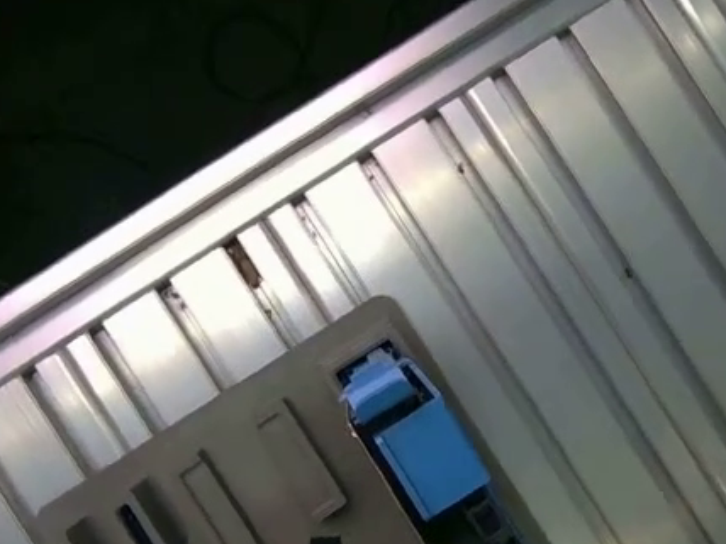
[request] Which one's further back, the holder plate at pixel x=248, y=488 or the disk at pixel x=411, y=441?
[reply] The holder plate
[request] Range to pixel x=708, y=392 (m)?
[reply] About 0.336 m
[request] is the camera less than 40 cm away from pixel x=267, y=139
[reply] Yes
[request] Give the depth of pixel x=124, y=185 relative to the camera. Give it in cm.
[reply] About 113.4 cm
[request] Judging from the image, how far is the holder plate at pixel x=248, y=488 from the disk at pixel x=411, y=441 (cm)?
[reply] About 17.1 cm
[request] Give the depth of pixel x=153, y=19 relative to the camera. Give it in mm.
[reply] About 1156 mm
